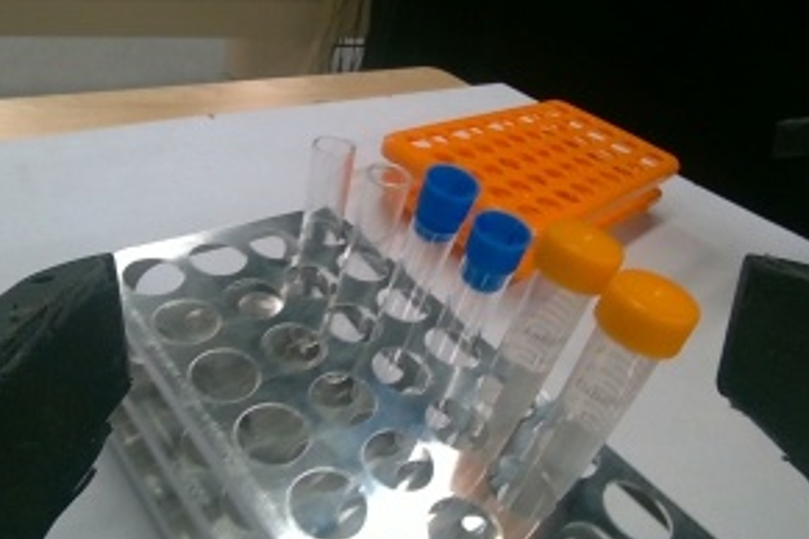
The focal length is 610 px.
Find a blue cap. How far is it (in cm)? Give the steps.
Position in the image: (499, 237)
Edge pixels: (474, 287), (510, 215)
Size in pixels = sqrt((510 - 474)^2 + (287 - 215)^2) = 80 px
Physical size ≈ 2.2 cm
Distance from the camera = focal length * physical size / size in pixels = 610 * 2.2 / 80 = 16.8 cm
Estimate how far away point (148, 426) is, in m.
0.178
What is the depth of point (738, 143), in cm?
103.7
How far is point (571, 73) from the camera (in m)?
1.274
